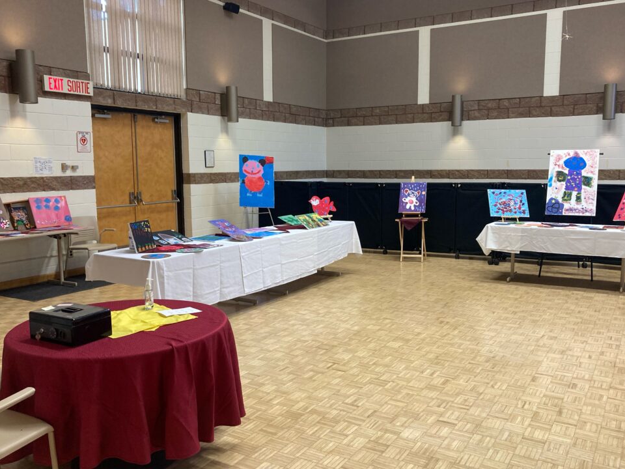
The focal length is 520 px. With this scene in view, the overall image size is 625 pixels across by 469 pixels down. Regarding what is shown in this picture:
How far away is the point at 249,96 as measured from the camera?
9853 mm

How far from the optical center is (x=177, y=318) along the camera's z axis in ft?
9.20

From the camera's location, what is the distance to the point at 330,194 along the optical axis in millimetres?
9684

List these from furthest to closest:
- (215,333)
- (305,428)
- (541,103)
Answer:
1. (541,103)
2. (305,428)
3. (215,333)

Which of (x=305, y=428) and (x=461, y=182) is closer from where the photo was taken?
(x=305, y=428)

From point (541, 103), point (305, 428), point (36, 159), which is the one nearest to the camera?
point (305, 428)

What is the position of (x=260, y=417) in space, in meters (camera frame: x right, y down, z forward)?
(-0.32, 1.12, 3.21)

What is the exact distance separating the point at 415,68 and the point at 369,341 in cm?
767

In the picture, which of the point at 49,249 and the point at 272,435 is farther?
the point at 49,249

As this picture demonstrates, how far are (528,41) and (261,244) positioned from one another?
717 centimetres

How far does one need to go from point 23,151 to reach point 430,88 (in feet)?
24.6

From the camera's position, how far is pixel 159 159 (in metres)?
8.48

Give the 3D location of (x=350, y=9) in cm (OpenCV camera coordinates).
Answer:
(83, -489, 1141)

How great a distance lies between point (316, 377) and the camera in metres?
3.81

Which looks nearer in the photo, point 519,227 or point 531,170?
point 519,227

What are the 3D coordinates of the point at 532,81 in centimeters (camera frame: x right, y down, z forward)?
(407, -283, 967)

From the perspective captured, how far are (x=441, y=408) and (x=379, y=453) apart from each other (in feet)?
2.26

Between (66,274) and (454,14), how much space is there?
840cm

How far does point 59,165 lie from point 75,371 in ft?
17.5

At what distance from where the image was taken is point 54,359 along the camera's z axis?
7.32 feet

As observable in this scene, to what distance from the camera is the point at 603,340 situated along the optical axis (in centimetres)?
460

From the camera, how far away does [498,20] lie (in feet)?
32.4

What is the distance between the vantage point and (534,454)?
2.76m
